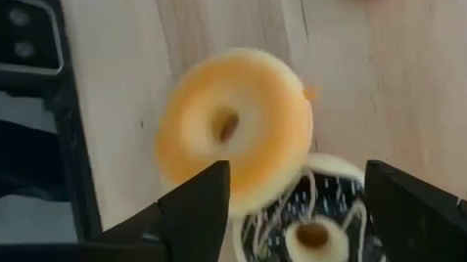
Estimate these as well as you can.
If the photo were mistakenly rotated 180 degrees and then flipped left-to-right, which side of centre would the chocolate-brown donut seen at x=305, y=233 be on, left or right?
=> Right
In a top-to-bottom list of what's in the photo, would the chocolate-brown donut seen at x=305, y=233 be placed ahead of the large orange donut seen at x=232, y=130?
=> No
